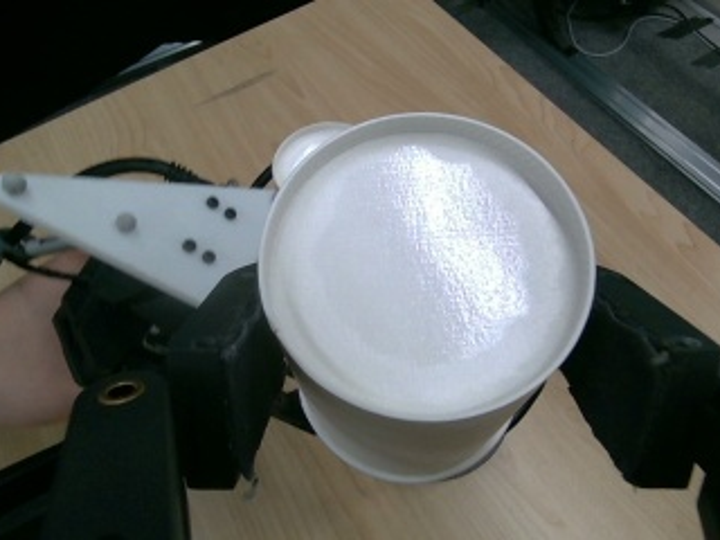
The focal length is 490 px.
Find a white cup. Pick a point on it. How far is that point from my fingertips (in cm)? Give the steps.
Where the fingertips would meet: at (418, 298), depth ≈ 11.2 cm
White cup: at (428, 262), depth ≈ 8.7 cm
Ahead = object depth − fingertip depth = 8.7 − 11.2 = -2.5 cm
Right of the fingertips ≈ 0.0 cm
Down from the fingertips ≈ -0.8 cm
Distance = √(ahead² + right² + down²) = √((-2.5)² + 0.0² + (-0.8)²) = 2.6 cm
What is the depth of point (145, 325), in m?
0.186
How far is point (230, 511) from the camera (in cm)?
32.4
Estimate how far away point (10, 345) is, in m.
0.227
